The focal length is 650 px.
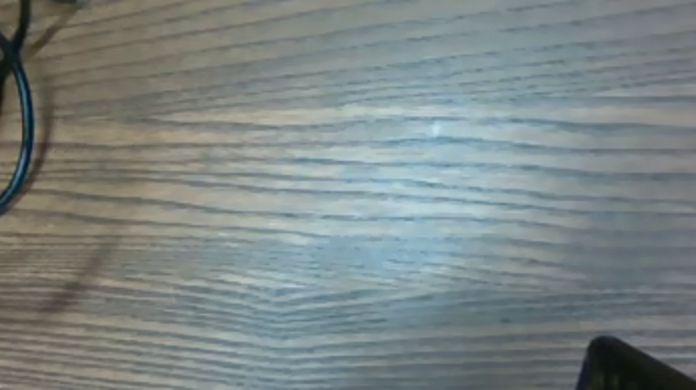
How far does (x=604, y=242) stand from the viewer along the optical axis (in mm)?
248

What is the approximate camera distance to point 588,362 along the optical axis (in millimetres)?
102

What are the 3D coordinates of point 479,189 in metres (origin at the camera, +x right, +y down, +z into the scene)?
(0.049, -0.003, 0.255)

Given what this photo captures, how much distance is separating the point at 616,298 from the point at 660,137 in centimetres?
6.0

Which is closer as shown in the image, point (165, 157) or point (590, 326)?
point (590, 326)

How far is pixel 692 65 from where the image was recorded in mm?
248

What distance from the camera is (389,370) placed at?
25.5 centimetres

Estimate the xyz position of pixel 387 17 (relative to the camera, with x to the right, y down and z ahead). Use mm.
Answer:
(16, -73, 266)

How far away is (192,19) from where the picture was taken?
278mm

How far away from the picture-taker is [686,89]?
248 millimetres

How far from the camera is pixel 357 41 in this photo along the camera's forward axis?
267mm

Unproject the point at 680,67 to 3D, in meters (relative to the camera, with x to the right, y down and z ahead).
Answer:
(0.119, -0.047, 0.249)

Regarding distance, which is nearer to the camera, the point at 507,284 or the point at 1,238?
the point at 507,284

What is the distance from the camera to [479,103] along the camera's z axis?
0.258m

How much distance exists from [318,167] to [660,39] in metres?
0.135

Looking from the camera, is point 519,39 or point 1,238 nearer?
point 519,39

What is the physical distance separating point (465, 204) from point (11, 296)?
0.199 meters

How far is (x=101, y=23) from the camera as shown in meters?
0.284

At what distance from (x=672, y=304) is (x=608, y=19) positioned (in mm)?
105

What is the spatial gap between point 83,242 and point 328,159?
114mm

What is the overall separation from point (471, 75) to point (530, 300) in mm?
86
